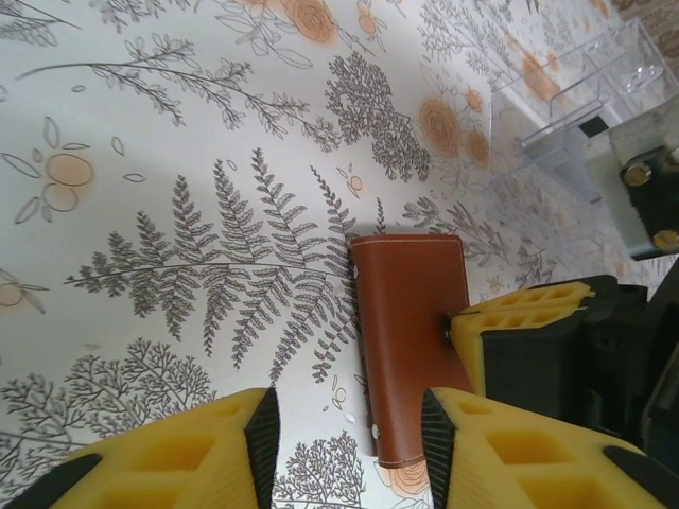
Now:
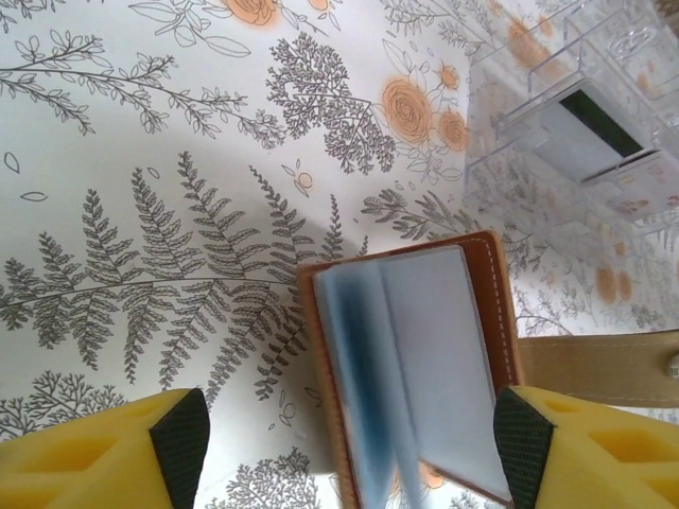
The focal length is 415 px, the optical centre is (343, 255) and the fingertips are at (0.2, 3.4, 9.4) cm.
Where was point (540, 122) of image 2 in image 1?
[561, 143]
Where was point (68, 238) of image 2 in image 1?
[160, 217]
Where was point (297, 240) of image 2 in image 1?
[349, 236]
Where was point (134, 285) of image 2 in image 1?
[213, 266]
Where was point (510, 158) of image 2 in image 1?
[526, 178]
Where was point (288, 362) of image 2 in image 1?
[340, 349]
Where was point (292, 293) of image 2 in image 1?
[344, 285]
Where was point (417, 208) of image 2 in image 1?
[448, 216]
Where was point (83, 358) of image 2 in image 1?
[169, 329]
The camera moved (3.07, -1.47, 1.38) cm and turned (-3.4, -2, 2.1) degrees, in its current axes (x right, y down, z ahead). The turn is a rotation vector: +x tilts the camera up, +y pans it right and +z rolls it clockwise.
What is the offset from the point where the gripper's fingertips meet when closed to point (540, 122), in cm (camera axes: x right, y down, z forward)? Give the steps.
In image 1: (561, 143)
Lens distortion: small
With the camera's turn undone = (561, 143) rotated by (3.4, 2, -2.1) degrees = (579, 105)
Parallax in x = 579 - 540 = 39 px
Pixels from centre = 579 - 343 = 236 px
Depth = (focal length * move right - pixels from centre * move ahead) / parallax = (415 * 3.07 - 236 * 1.38) / 39 = (1274.05 - 325.68) / 39 = 948.37 / 39 = 24.3 cm
Right of the camera = (x - centre x) * depth / focal length = (540 - 343) * 24.3 / 415 = 11.5 cm
Down from the camera = (y - centre y) * depth / focal length = (122 - 255) * 24.3 / 415 = -7.8 cm
Offset = (right, down, depth) - fingertips = (11.5, -7.8, 24.3) - (0.2, 3.4, 9.4) = (11.3, -11.2, 14.9) cm
Is that point where the fingertips would close? no
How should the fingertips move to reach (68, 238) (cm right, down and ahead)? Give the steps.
In image 1: (160, 217)
Lens distortion: small
With the camera's turn undone = (160, 217) rotated by (3.4, 2, -2.1) degrees = (174, 199)
Parallax in x = 174 - 68 = 106 px
Pixels from centre = 174 - 343 = -169 px
Depth = (focal length * move right - pixels from centre * move ahead) / parallax = (415 * 3.07 - (-169) * 1.38) / 106 = (1274.05 - (-233.22)) / 106 = 1507.27 / 106 = 14.2 cm
Right of the camera = (x - centre x) * depth / focal length = (68 - 343) * 14.2 / 415 = -9.4 cm
Down from the camera = (y - centre y) * depth / focal length = (238 - 255) * 14.2 / 415 = -0.6 cm
Offset = (right, down, depth) - fingertips = (-9.4, -0.6, 14.2) - (0.2, 3.4, 9.4) = (-9.6, -4.0, 4.8) cm
Is that point where the fingertips would close? no
